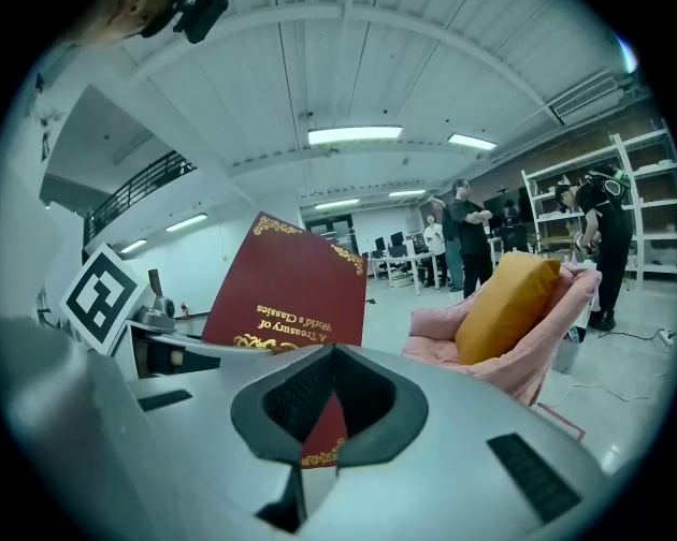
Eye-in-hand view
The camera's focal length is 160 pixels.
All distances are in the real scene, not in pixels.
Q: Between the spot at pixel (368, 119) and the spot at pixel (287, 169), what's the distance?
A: 5 ft
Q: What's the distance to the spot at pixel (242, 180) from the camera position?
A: 8 ft
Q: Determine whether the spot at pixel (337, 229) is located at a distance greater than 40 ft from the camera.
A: No
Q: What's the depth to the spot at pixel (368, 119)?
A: 6 ft
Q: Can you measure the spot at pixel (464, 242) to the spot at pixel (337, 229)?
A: 12 ft
